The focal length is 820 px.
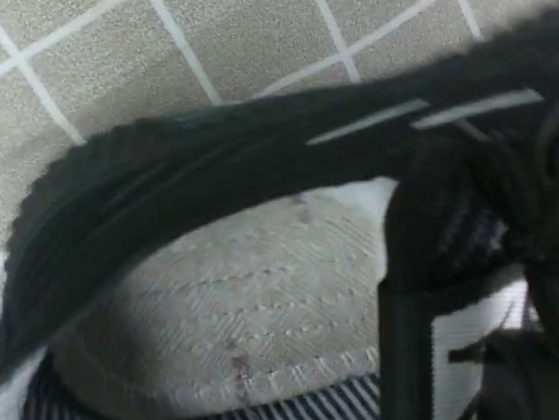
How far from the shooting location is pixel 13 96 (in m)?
0.23

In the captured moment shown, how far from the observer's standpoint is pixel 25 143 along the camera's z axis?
23.2 centimetres

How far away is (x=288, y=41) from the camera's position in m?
0.24

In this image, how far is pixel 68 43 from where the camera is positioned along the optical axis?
226 mm

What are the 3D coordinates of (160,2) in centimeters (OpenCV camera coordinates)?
(-3.3, -5.8, 22.9)

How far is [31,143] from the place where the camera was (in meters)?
0.23

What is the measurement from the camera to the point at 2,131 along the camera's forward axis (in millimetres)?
230

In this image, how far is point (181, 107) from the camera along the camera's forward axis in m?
0.24

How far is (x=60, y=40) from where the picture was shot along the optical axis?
0.23m

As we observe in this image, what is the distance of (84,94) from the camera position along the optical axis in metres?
0.23
